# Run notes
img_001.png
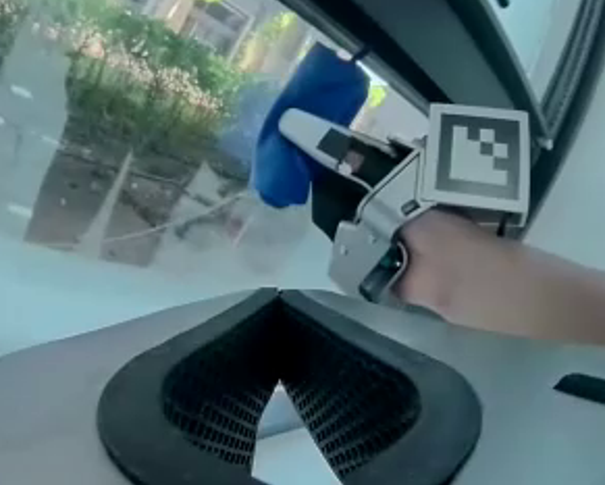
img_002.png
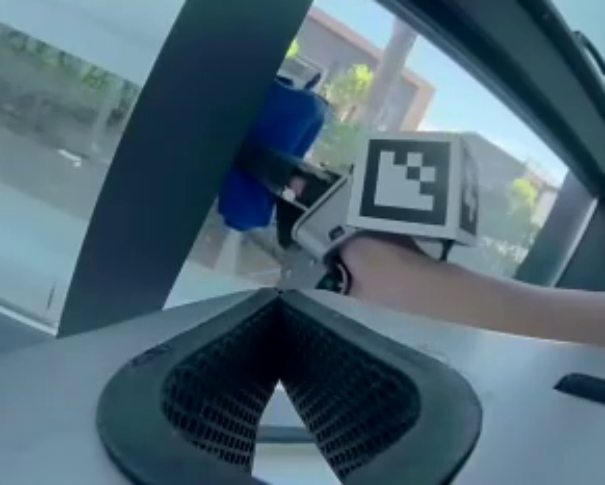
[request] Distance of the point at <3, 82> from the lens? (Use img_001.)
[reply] around 17.3 centimeters
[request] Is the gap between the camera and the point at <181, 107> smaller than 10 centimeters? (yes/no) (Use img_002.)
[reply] no
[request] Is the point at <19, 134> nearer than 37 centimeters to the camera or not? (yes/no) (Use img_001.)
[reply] yes
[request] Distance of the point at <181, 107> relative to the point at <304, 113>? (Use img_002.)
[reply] around 11.9 centimeters
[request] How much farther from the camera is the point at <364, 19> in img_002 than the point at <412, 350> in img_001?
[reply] 22.7 centimeters
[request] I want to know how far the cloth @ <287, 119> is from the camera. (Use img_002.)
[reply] around 26.0 centimeters
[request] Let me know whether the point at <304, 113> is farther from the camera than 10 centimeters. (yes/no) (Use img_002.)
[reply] yes
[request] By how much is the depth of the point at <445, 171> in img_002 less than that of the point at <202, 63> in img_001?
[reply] 7.2 centimeters
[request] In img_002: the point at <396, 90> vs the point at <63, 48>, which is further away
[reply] the point at <396, 90>
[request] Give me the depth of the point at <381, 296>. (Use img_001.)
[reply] around 23.4 centimeters
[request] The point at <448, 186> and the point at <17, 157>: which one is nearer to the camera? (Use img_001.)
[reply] the point at <448, 186>
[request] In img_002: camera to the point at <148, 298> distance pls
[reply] around 24.4 centimeters
